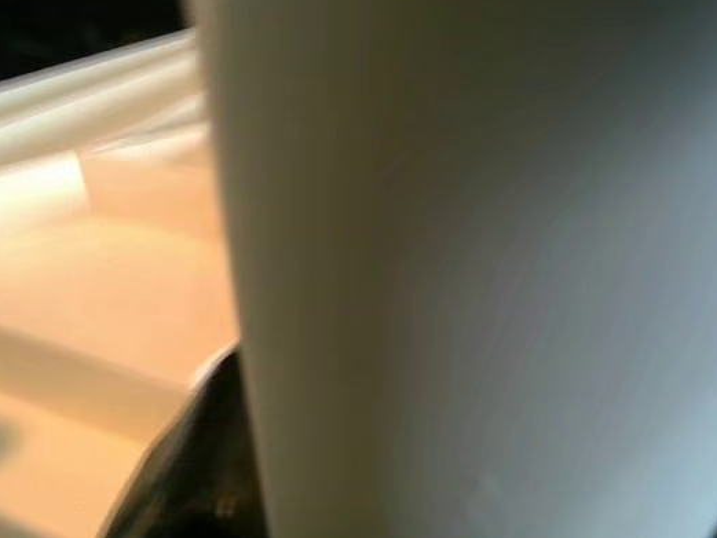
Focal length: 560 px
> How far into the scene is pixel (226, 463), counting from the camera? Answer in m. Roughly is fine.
0.06 m or so.
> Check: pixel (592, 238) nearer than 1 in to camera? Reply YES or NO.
NO
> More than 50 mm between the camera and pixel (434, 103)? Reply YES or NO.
YES
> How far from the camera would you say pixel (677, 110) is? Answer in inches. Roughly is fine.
That's 2 in.
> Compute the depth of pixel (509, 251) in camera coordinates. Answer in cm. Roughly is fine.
That's 6 cm.
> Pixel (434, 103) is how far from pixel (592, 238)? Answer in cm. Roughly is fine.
~2 cm
